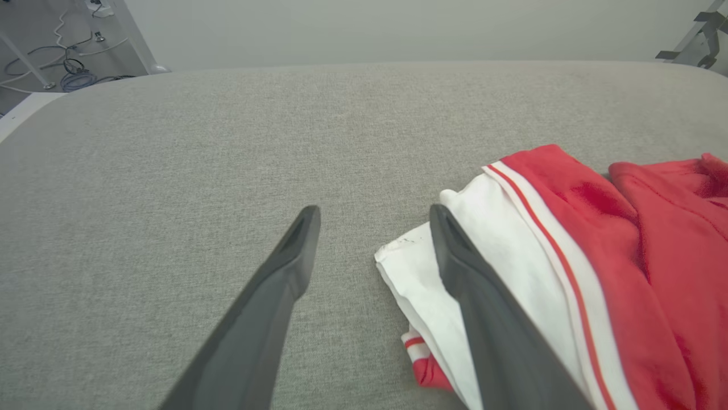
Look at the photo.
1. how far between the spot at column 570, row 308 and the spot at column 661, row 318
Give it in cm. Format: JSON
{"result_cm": 4.1}
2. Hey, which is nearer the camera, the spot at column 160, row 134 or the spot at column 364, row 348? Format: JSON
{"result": "spot at column 364, row 348"}
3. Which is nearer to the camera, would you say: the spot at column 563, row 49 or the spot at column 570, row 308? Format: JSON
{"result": "spot at column 570, row 308"}
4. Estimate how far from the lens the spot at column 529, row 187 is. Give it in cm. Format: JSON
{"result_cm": 17.9}
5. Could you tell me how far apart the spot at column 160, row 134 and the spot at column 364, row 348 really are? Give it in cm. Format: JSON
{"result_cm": 25.7}
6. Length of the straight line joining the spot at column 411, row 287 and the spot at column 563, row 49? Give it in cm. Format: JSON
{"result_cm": 71.4}
